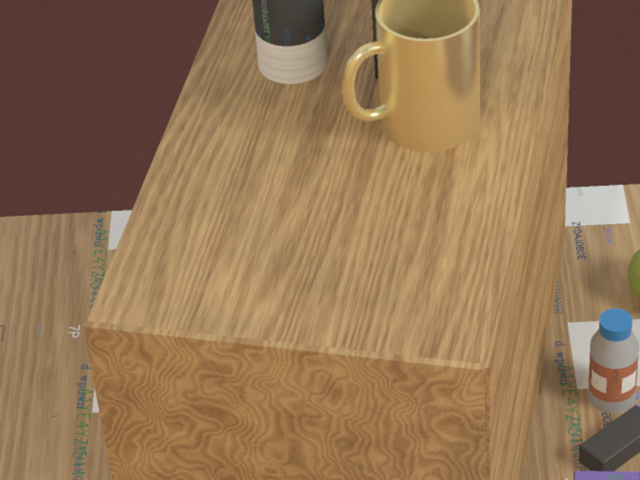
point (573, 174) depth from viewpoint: 10.7 feet
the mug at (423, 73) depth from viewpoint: 5.3 feet
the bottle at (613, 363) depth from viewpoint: 6.1 feet
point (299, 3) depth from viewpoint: 5.6 feet
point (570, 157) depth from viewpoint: 10.8 feet
